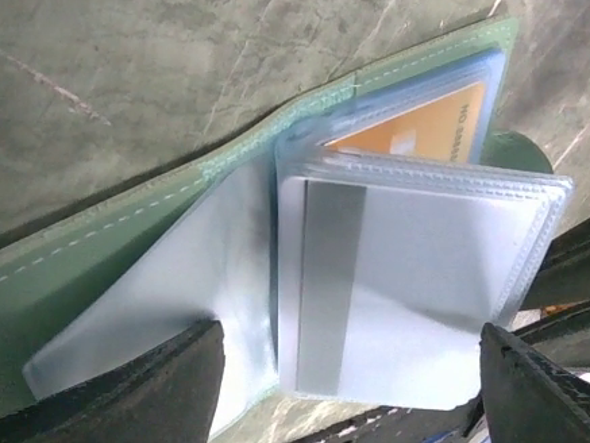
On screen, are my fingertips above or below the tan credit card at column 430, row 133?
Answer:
below
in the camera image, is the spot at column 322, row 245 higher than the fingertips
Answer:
yes
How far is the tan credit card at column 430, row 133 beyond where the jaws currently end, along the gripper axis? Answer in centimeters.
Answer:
5 centimeters
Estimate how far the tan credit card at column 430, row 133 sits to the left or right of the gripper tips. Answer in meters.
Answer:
right: 0.02 meters
